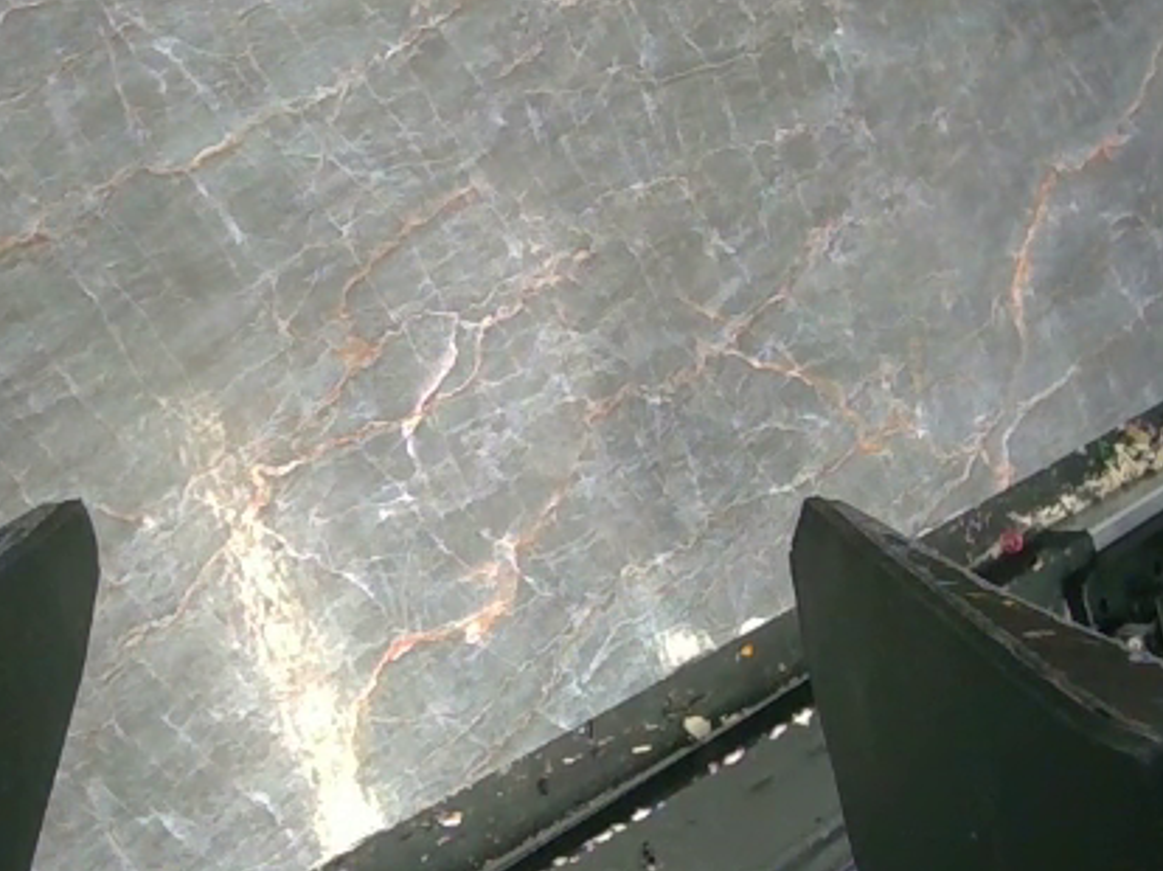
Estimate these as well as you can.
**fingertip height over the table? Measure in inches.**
The drop is 7.8 inches.

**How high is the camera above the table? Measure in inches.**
It's 13.1 inches up.

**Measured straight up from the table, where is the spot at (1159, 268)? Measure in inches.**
It's 0.0 inches up.

